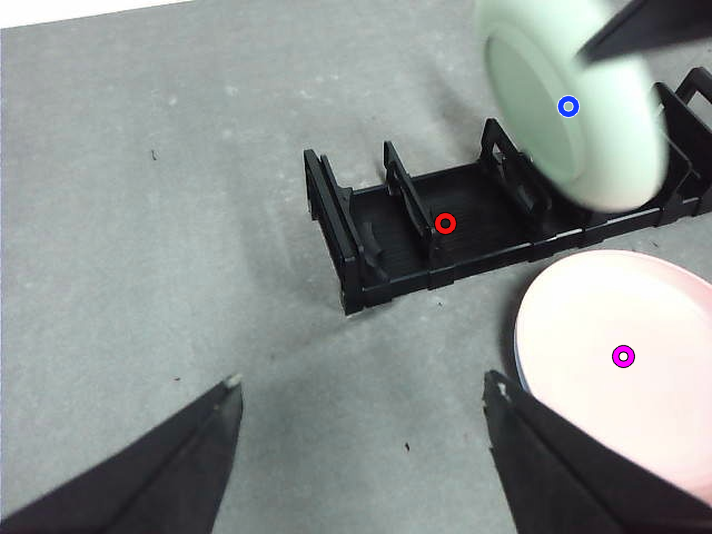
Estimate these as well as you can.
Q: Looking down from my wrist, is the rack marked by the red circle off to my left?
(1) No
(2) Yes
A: 1
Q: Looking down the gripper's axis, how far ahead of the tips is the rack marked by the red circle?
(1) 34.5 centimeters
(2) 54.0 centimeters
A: 1
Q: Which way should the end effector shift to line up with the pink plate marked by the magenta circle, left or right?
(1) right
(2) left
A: 1
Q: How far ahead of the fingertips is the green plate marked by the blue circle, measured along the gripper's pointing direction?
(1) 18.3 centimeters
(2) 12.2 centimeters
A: 1
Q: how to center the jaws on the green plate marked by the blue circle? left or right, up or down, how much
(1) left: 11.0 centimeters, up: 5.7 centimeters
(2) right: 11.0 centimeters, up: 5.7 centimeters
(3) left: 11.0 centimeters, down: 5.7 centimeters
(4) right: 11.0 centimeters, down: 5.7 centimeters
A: 2
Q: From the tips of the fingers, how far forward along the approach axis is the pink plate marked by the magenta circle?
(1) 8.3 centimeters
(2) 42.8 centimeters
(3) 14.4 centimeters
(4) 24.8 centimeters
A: 4
